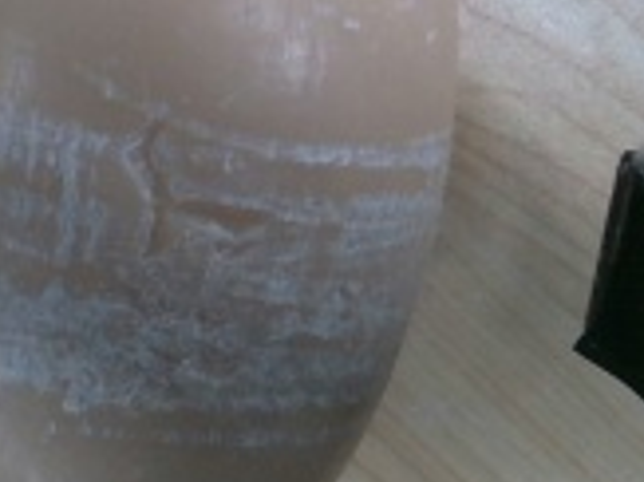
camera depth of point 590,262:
12.6 centimeters
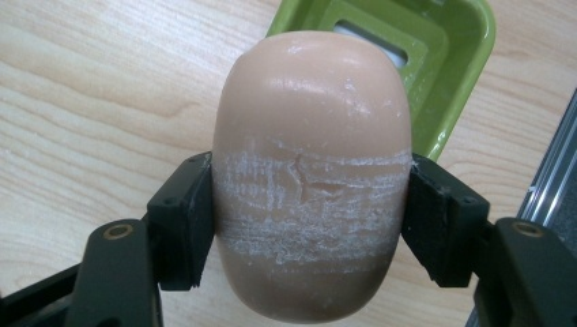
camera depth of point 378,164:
7.2 centimeters
